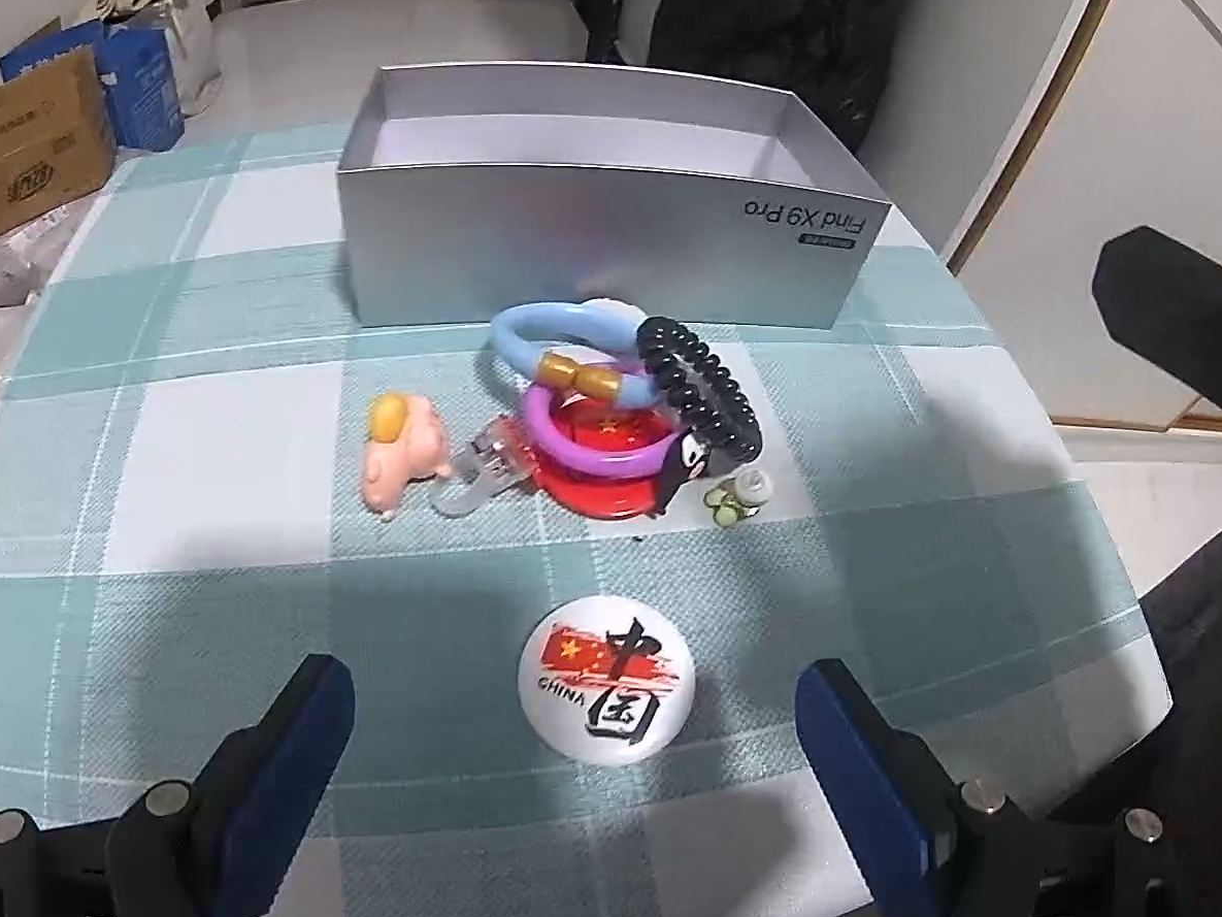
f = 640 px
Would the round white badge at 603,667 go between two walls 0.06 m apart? Yep.
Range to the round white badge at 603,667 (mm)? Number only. 149
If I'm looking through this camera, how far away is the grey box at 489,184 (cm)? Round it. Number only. 17
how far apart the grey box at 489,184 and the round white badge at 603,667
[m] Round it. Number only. 0.14
